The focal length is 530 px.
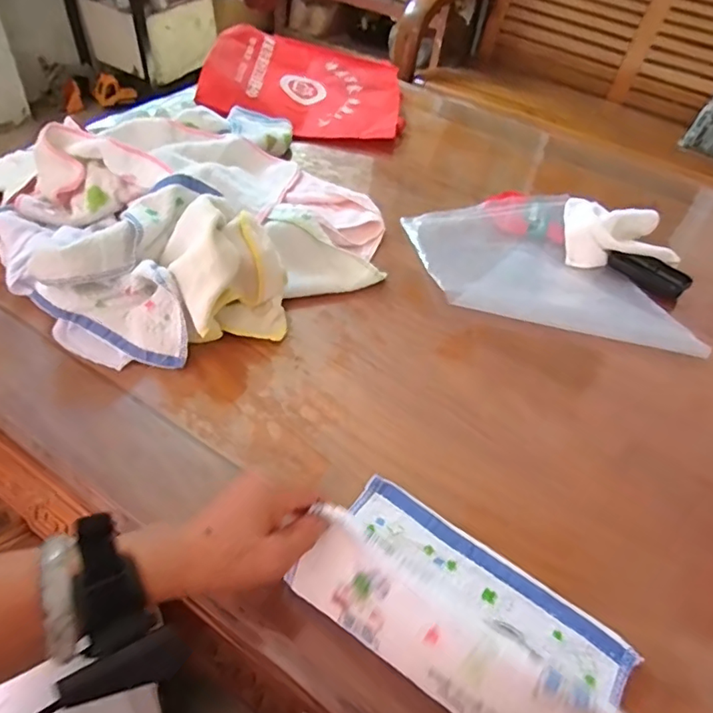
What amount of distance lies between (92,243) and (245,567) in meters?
0.395

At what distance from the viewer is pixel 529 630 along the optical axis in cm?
42.9

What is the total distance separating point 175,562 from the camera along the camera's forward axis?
330 mm

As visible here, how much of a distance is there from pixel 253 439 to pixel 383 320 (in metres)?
0.232

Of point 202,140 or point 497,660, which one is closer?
point 497,660

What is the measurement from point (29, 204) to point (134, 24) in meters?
1.401

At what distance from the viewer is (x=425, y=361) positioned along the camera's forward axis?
627mm

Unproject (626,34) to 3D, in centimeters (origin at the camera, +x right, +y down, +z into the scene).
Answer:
(84.3, -100.5, 165.7)

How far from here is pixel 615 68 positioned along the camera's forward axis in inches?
66.80

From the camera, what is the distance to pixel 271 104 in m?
0.991

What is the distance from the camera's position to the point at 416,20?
4.982 feet

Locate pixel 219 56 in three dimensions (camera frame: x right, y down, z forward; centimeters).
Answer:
(-25.5, -55.7, 98.5)

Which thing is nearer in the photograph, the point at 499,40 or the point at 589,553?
the point at 589,553

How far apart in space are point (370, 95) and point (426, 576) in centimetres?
97.6

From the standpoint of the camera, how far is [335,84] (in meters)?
1.085

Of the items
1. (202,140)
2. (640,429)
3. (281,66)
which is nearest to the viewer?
(640,429)

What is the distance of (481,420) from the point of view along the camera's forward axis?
1.915ft

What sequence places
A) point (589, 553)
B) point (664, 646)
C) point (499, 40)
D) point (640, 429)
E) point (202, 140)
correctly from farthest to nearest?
point (499, 40) > point (202, 140) > point (640, 429) > point (589, 553) > point (664, 646)

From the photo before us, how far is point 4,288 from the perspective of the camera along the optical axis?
627mm

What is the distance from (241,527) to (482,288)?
1.617 ft

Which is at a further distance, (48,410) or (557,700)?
(48,410)

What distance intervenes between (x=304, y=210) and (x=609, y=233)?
43.3cm

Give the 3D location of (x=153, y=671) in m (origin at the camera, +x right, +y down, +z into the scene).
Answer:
(-0.124, 0.194, 0.327)
